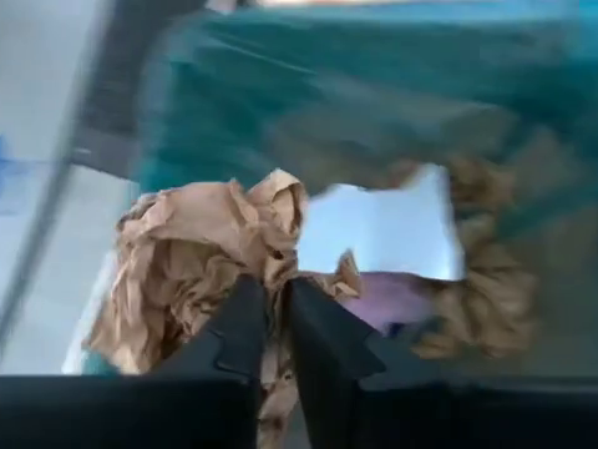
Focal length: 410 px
[request] A robot must accept the correct claim about distance to the camera. Which does it accept: the purple crumple at (389, 299) is nearer or the brown paper wad at (191, 250) is nearer?
[reply] The brown paper wad is nearer.
[request] If a tool sweeps the purple crumple at (389, 299) rightward in the camera image, does the purple crumple at (389, 299) get closer to the brown paper wad at (191, 250)?
[reply] No.
[request] If the purple crumple at (389, 299) slid into the brown paper wad at (191, 250), which way would the brown paper wad at (191, 250) get knocked from the camera's view, right or left?
[reply] Left.
[request] If the purple crumple at (389, 299) gets picked up only if it is not farther from the camera than the brown paper wad at (191, 250), does the purple crumple at (389, 299) get picked up?
[reply] No.
